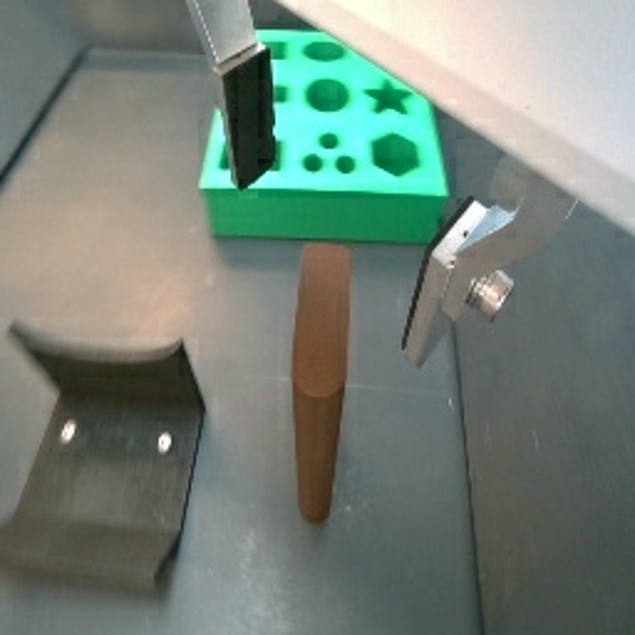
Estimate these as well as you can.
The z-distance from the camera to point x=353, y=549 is 0.268 m.
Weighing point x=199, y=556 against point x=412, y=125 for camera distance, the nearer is point x=199, y=556.
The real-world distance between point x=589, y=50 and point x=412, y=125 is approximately 0.370 m.
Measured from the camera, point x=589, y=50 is 0.060 m away.
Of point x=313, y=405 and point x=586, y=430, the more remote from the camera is point x=586, y=430.
